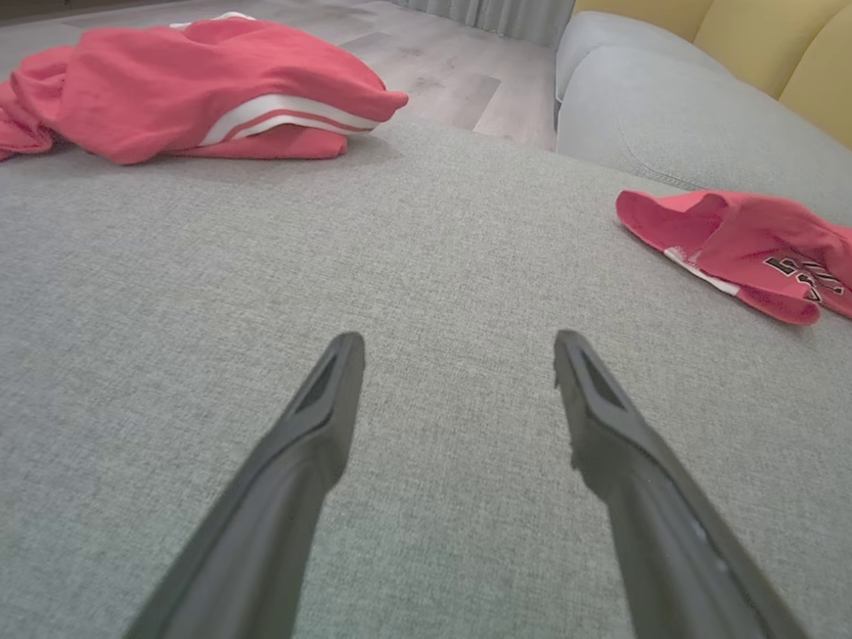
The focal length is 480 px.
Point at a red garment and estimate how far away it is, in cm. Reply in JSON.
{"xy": [228, 87], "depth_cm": 25.7}
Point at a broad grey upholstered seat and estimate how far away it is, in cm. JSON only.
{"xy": [89, 307], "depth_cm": 18.3}
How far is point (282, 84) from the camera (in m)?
0.27
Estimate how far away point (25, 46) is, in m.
1.33
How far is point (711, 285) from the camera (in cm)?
27.6
